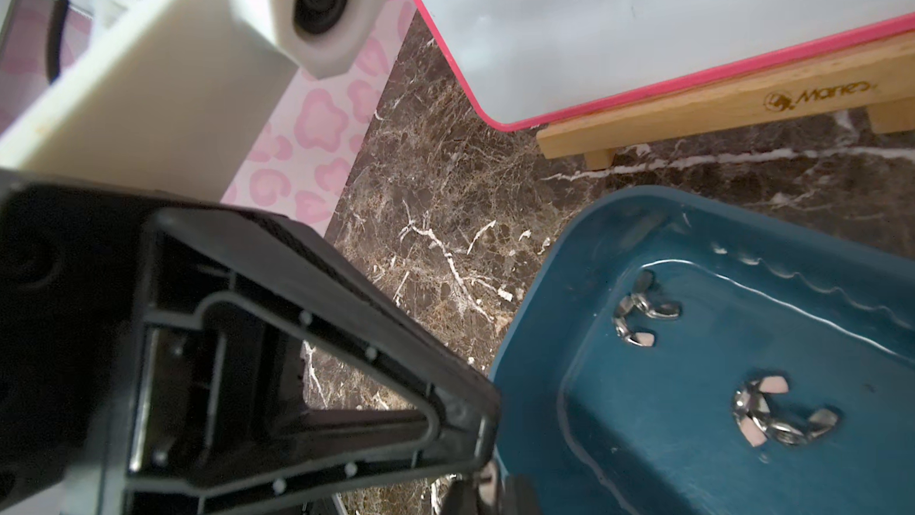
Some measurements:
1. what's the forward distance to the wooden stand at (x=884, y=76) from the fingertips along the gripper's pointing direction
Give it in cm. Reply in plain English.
Estimated 10.7 cm.
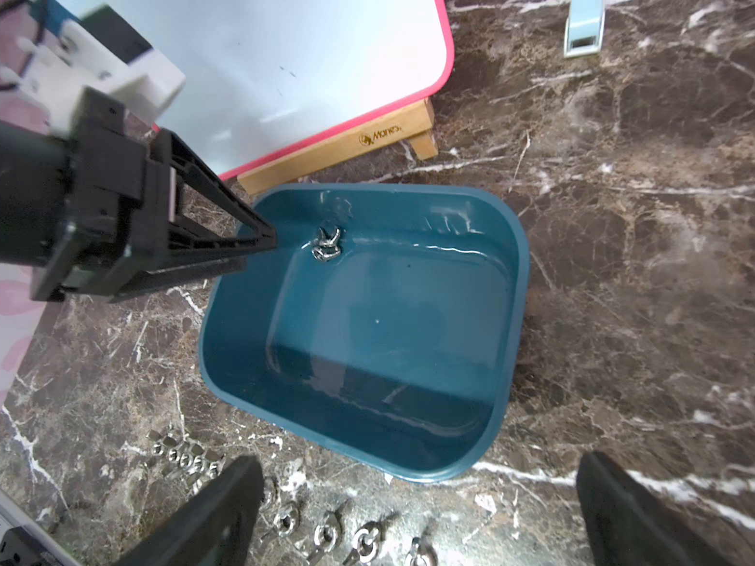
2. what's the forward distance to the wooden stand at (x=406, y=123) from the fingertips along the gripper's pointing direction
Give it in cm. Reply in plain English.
Estimated 22.2 cm.
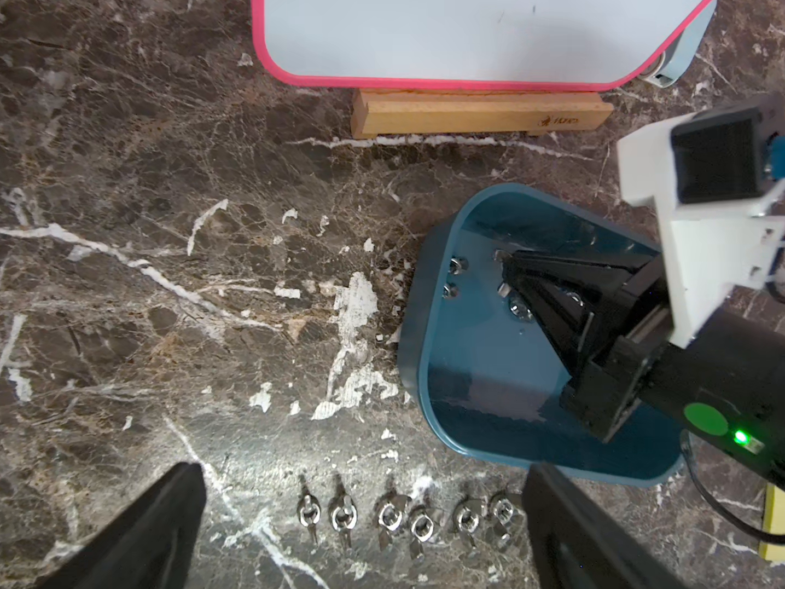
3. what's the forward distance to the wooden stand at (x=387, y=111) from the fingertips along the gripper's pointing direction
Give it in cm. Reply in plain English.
Estimated 17.2 cm.
